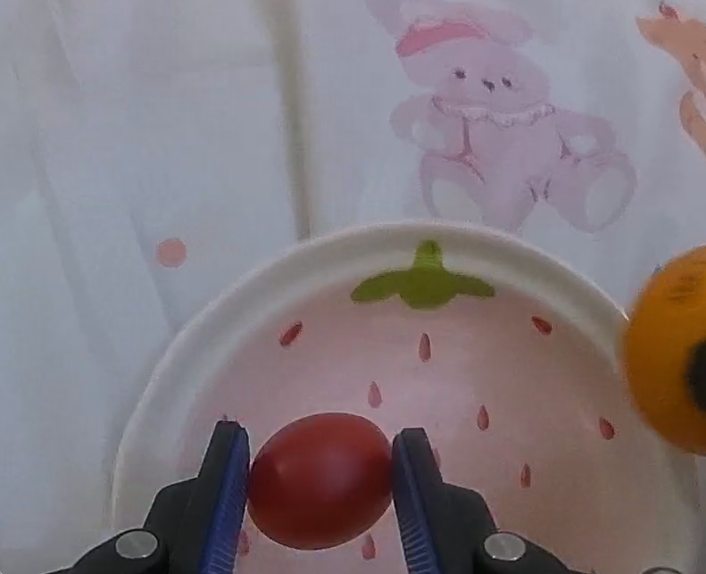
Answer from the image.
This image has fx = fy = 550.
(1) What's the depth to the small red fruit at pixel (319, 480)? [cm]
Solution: It's about 11.2 cm away.
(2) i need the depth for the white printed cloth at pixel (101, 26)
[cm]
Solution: Depth: 20.8 cm.
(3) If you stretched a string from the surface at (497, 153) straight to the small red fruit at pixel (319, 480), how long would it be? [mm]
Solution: approx 163 mm
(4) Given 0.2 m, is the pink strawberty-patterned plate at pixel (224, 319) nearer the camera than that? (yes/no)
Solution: Yes.
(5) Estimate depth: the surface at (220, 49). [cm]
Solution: Estimated at 21.4 cm.
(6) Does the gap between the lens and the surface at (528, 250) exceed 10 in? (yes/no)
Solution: No.
